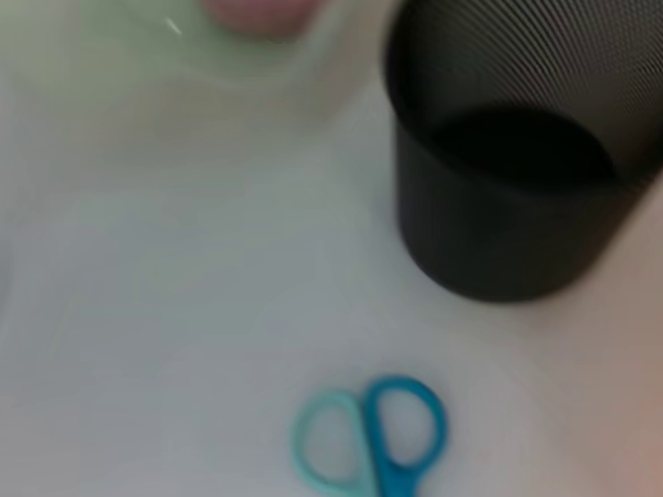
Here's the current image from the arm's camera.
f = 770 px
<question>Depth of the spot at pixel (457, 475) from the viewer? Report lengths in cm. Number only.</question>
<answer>25.4</answer>
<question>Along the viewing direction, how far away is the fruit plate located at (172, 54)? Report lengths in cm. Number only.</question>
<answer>32.1</answer>
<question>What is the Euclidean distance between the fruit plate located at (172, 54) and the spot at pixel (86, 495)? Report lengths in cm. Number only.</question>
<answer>17.4</answer>
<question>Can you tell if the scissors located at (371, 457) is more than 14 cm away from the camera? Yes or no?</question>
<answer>Yes.</answer>
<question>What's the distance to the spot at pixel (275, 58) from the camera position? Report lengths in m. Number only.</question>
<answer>0.315</answer>
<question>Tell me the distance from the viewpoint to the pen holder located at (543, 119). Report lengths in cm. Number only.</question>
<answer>28.7</answer>
